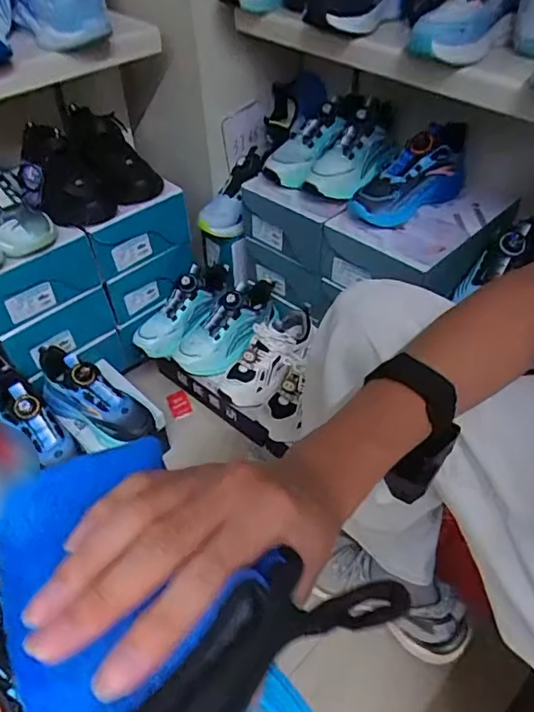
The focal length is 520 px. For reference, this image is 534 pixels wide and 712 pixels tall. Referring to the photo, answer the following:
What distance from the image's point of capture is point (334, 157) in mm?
932

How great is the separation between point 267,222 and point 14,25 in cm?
54.6

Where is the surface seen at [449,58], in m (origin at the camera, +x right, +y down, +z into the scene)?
(0.228, -0.371, 0.650)

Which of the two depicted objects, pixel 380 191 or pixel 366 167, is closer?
pixel 380 191

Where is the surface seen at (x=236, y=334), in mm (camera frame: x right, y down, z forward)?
(-61, -43, 1029)

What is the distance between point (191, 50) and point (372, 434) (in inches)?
35.78

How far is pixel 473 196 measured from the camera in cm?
92.7

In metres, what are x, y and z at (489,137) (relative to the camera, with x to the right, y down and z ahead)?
(0.379, -0.372, 0.887)

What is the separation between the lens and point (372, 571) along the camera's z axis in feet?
2.480

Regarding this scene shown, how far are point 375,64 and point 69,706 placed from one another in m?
0.872

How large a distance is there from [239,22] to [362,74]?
262 mm

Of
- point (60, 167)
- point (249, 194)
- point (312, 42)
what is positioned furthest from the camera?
point (249, 194)

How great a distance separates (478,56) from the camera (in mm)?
674

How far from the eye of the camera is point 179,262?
109.7 centimetres

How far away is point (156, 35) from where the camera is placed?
38.91 inches

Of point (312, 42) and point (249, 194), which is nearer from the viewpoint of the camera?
point (312, 42)

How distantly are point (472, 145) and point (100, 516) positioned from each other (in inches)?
35.31

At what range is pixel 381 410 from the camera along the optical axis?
33.8 cm

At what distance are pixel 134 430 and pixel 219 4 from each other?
0.765 m

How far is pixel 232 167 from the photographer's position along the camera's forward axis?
1168mm

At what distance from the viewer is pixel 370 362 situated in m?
0.444

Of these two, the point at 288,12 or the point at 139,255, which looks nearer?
the point at 288,12

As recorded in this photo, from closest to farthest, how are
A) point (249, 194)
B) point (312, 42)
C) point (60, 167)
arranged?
1. point (312, 42)
2. point (60, 167)
3. point (249, 194)
